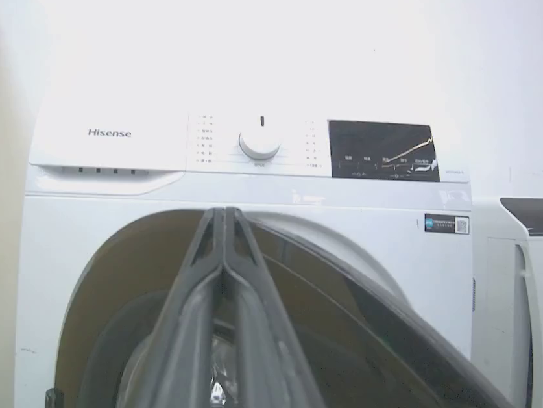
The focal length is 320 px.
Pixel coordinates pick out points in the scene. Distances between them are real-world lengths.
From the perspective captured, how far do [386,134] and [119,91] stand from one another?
0.383 meters

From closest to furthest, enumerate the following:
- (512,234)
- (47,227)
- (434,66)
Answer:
1. (47,227)
2. (512,234)
3. (434,66)

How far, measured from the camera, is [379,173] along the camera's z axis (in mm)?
469

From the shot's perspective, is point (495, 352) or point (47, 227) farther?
point (495, 352)

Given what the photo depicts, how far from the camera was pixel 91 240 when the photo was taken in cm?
37.9

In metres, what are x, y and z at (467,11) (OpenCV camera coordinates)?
(0.610, -0.602, 1.030)

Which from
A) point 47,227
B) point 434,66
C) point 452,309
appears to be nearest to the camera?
point 47,227

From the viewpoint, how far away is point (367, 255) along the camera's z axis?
1.493 ft

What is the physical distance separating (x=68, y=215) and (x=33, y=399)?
0.232 meters

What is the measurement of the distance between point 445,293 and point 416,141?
21.6 centimetres

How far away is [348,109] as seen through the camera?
18.74 inches

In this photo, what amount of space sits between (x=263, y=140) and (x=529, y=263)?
0.612 meters

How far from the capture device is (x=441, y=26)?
3.297 ft

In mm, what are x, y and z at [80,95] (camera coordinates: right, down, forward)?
(-262, -150, 401)

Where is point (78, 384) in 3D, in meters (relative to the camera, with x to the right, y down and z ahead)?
(-0.227, 0.215, 0.346)

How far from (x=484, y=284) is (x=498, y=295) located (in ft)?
0.118

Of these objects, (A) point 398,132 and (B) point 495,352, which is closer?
(A) point 398,132

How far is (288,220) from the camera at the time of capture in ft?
1.435

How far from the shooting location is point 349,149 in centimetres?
46.8

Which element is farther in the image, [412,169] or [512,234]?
[512,234]

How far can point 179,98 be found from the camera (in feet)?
1.412

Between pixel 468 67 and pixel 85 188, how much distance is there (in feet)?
3.735

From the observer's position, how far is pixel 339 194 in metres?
0.455
